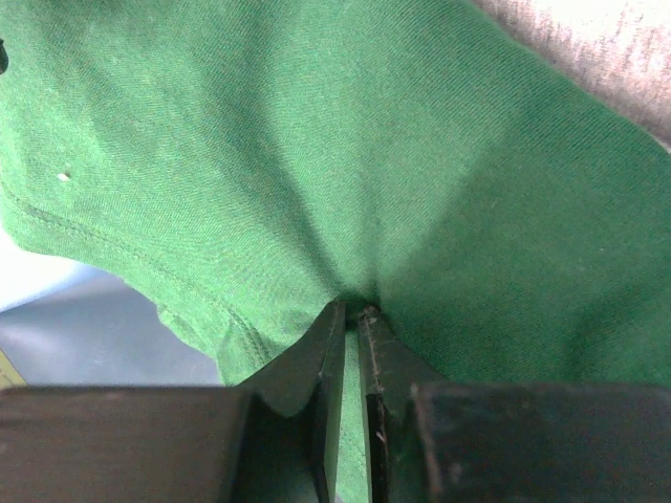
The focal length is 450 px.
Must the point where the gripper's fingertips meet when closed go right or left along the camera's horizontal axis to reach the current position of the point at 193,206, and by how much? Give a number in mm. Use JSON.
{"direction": "left", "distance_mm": 48}

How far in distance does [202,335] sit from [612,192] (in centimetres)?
14.9

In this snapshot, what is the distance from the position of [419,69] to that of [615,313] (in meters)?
0.07

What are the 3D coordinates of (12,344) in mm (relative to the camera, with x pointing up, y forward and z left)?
(-45, 225, 156)

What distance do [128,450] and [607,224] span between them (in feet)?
0.32

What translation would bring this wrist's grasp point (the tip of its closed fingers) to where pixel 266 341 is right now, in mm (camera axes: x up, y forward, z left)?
(-12, 13, 29)

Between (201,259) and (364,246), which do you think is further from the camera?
(201,259)

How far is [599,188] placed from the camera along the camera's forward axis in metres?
0.09

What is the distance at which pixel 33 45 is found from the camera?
0.13m

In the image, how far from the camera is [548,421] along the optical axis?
3.1 cm

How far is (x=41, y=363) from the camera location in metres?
0.23

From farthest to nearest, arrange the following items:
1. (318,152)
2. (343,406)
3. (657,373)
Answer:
(343,406) → (318,152) → (657,373)

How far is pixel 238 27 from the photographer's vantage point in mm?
116

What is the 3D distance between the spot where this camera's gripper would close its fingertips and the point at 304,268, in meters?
0.02

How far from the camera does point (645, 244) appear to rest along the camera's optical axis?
9.1 cm

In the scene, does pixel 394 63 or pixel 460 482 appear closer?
pixel 460 482

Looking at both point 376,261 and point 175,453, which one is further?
point 376,261

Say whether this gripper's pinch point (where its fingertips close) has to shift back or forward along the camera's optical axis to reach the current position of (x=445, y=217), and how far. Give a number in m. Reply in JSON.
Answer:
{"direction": "back", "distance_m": 0.039}

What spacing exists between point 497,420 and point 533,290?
3.21 inches

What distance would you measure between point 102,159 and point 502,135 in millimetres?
115

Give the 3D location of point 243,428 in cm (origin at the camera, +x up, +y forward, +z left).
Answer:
(-1.5, 3.8, 0.8)

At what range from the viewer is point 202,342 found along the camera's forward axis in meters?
0.19

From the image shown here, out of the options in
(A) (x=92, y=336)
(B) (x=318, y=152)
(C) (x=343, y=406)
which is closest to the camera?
(B) (x=318, y=152)

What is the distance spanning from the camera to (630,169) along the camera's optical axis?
9.1 cm

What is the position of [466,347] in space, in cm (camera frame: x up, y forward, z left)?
(-2.6, 11.9, -3.5)

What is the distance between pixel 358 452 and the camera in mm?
157

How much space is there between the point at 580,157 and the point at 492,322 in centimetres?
4.4
